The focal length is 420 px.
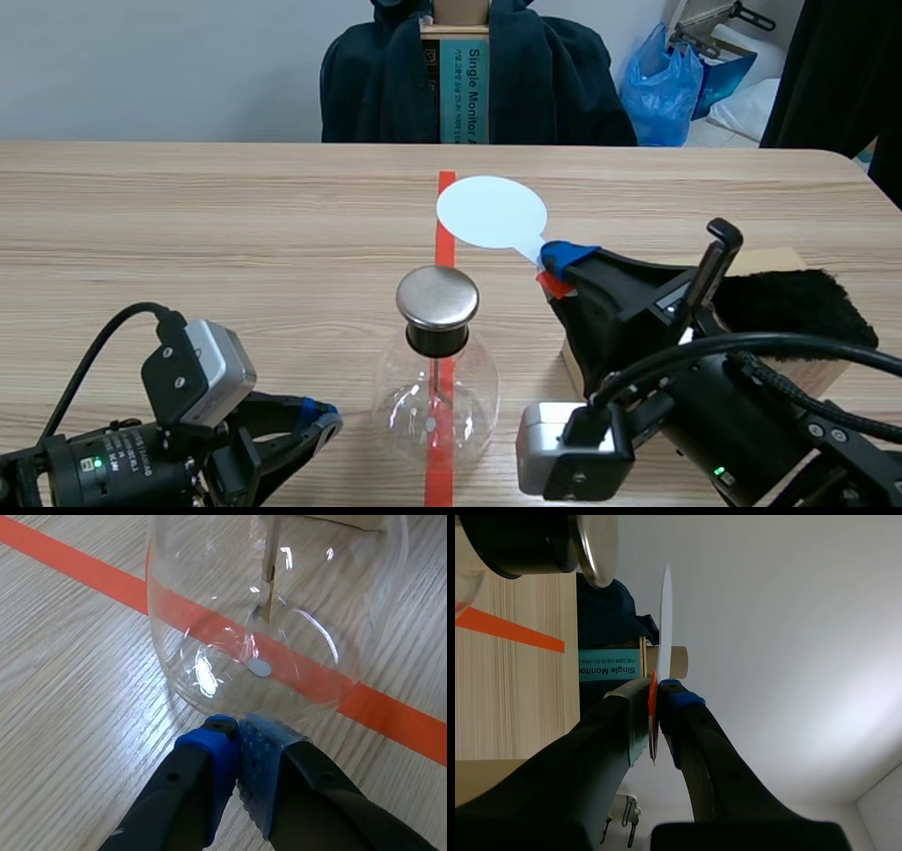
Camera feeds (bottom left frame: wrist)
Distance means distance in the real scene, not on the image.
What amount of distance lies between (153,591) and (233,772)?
12.8 cm

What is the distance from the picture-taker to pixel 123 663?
0.655 feet

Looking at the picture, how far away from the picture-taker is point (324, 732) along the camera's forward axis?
7.00 inches

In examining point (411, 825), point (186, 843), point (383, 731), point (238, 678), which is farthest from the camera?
point (238, 678)

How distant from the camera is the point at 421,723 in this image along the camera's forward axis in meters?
0.180

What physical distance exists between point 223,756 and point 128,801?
5.2 cm

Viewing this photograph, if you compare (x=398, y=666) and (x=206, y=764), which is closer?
(x=206, y=764)

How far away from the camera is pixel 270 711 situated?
21.1cm

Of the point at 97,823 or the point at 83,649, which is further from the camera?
the point at 83,649

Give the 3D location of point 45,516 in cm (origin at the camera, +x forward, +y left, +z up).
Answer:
(27.2, 11.6, 10.8)

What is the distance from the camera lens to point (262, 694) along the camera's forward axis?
0.215 m

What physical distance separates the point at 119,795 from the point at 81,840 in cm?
2.2

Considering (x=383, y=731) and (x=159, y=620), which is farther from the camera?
(x=159, y=620)

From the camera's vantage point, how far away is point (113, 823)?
0.506 ft

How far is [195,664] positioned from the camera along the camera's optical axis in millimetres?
216

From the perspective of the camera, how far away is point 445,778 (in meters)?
0.165

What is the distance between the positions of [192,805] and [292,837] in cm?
3.3

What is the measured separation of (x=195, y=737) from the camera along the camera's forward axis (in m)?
0.131

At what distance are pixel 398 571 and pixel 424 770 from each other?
0.119 m

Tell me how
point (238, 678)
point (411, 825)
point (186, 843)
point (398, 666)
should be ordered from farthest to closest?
point (238, 678), point (398, 666), point (411, 825), point (186, 843)

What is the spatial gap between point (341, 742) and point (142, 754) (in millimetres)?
84

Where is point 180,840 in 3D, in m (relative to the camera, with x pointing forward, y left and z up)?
(0.094, 0.010, -0.037)

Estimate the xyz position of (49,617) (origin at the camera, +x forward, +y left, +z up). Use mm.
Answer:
(219, 92, 35)
